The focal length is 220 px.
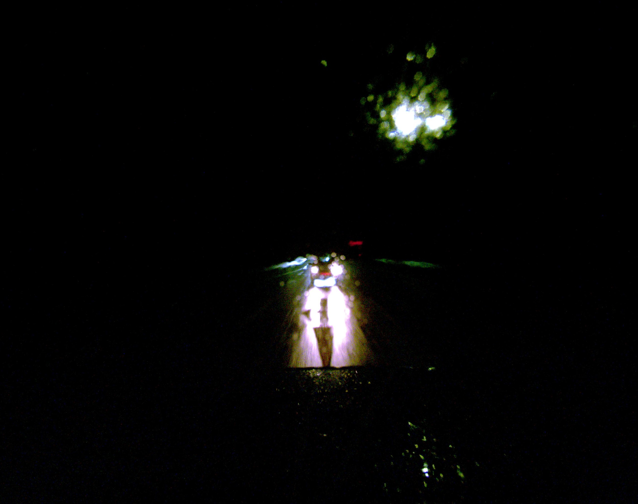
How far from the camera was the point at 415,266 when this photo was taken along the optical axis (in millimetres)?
15596

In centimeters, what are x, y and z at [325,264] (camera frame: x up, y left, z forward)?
(-55, -29, 1223)

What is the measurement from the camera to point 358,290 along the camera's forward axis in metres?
9.93

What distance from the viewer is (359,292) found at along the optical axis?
9326mm

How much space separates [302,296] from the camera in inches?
353

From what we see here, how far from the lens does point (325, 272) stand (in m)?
12.8

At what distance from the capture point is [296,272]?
19.9 m

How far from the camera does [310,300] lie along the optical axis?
810 cm

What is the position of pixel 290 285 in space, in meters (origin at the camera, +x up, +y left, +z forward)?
(-1.66, 1.61, 12.16)

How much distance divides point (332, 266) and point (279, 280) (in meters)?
3.58

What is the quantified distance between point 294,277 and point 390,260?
34.0ft

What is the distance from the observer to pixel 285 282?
13.1 meters

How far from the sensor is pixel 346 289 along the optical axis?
10.3m

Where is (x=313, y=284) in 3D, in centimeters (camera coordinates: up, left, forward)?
(-162, 38, 1196)
